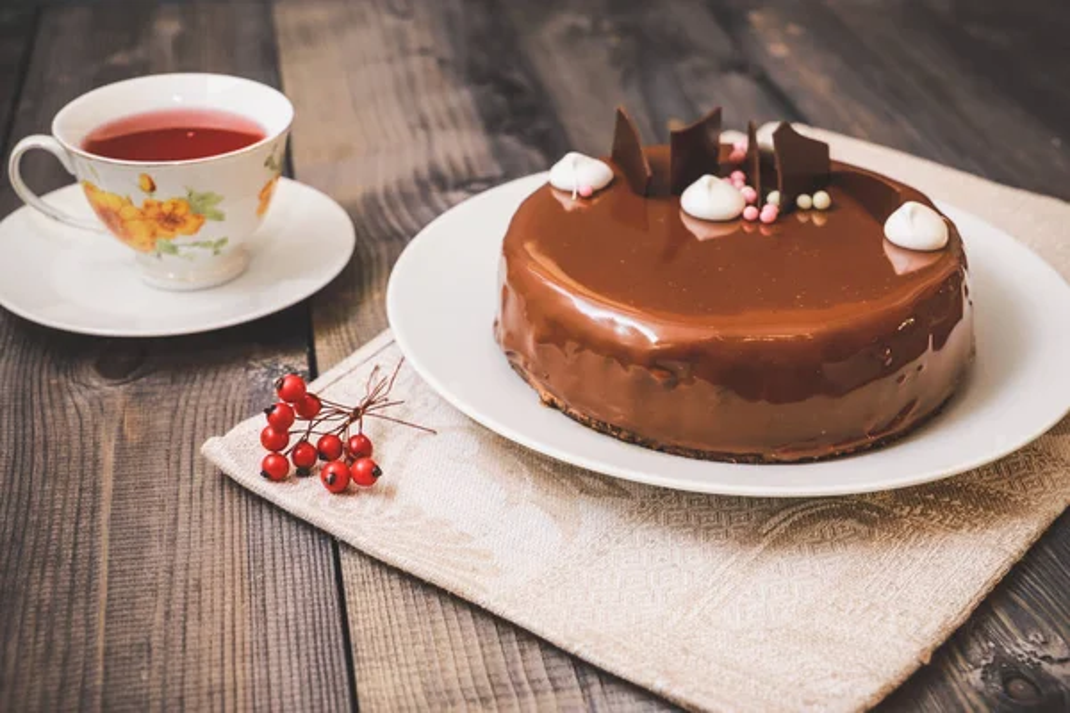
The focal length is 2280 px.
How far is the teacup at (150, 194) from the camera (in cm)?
89.1
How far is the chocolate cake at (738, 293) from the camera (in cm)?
80.6
